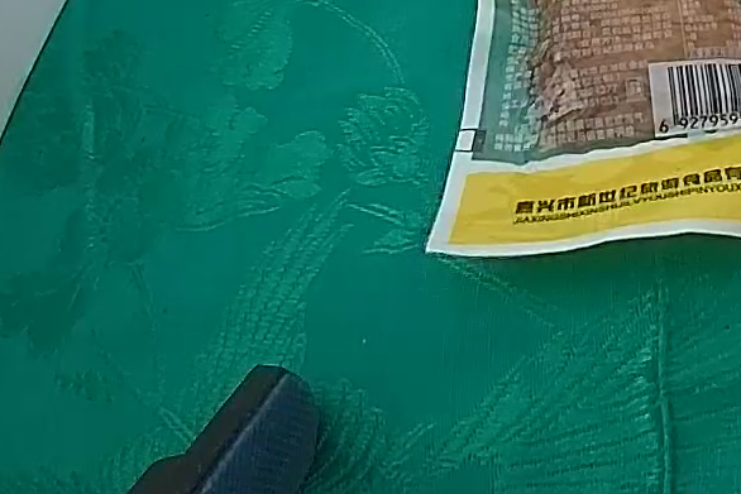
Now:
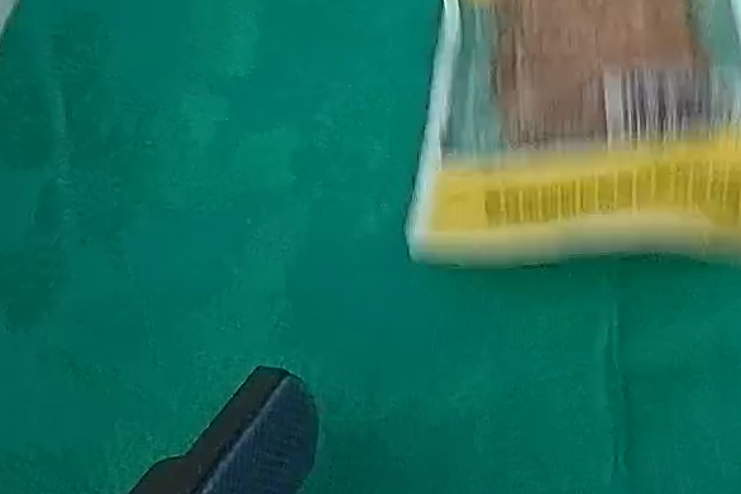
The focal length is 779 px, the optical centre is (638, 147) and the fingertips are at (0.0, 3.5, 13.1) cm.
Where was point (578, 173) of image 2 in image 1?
[618, 174]
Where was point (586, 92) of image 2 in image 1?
[630, 89]
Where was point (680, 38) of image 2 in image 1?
[733, 27]
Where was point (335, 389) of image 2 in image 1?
[352, 405]
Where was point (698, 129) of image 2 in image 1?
out of view
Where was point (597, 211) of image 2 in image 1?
[639, 214]
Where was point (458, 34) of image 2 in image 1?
[494, 34]
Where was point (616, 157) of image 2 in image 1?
[661, 155]
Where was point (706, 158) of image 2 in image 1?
out of view
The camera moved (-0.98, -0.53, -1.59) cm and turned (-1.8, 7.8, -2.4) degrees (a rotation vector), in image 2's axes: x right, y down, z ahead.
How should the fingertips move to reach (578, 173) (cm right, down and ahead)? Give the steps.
In image 1: (618, 174)
Lens distortion: small
Corrected for the turn = (618, 174) rotated by (1.8, -7.8, 2.4) degrees = (510, 147)
Shift in x = 510 - 578 = -68 px
Pixels from centre = 510 - 638 = -128 px
Depth = (focal length * move right - pixels from centre * move ahead) / shift = (779 * (-0.98) - (-128) * (-1.59)) / (-68) = (-763.42 - 203.52) / (-68) = -966.94 / (-68) = 14.2 cm
Right of the camera = (x - centre x) * depth / focal length = (578 - 638) * 14.2 / 779 = -1.1 cm
Down from the camera = (y - centre y) * depth / focal length = (173 - 147) * 14.2 / 779 = 0.5 cm
Offset = (right, down, depth) - fingertips = (-1.1, 0.5, 14.2) - (0.0, 3.5, 13.1) = (-1.1, -3.0, 1.1) cm
Between the fingers? no
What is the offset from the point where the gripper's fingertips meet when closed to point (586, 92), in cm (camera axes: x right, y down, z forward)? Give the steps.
In image 1: (630, 89)
Lens distortion: small
Corrected for the turn = (630, 89) rotated by (1.8, -7.8, 2.4) degrees = (526, 61)
Shift in x = 526 - 586 = -60 px
Pixels from centre = 526 - 638 = -112 px
Depth = (focal length * move right - pixels from centre * move ahead) / shift = (779 * (-0.98) - (-112) * (-1.59)) / (-60) = (-763.42 - 178.08) / (-60) = -941.5 / (-60) = 15.7 cm
Right of the camera = (x - centre x) * depth / focal length = (586 - 638) * 15.7 / 779 = -1.0 cm
Down from the camera = (y - centre y) * depth / focal length = (92 - 147) * 15.7 / 779 = -1.1 cm
Offset = (right, down, depth) - fingertips = (-1.0, -1.1, 15.7) - (0.0, 3.5, 13.1) = (-1.0, -4.6, 2.6) cm
Between the fingers? no
